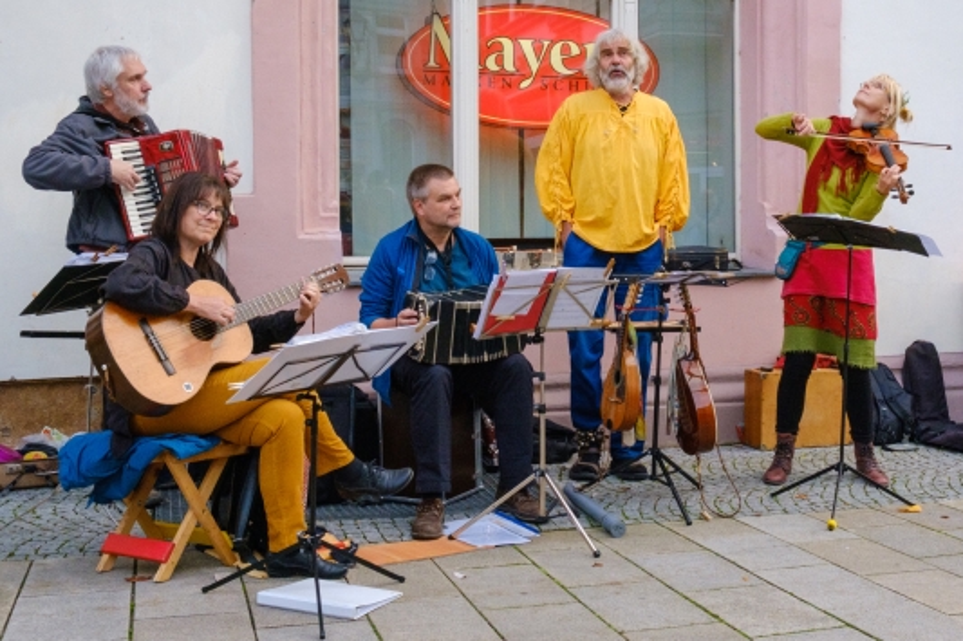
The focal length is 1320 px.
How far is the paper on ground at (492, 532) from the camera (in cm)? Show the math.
Edges: (445, 533), (526, 526)
Physical size ≈ 33.5 cm
Size in the image = √((526 - 445)² + (533 - 526)²) = 81 px
Distance from the camera = focal length × physical size / size in the image = 1320 × 33.5 / 81 = 545.9 cm
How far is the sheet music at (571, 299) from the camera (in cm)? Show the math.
Edges: (604, 268), (547, 331)
Physical size ≈ 34.3 cm
Size in the image = √((604 - 547)² + (331 - 268)²) = 85 px
Distance from the camera = focal length × physical size / size in the image = 1320 × 34.3 / 85 = 532.7 cm
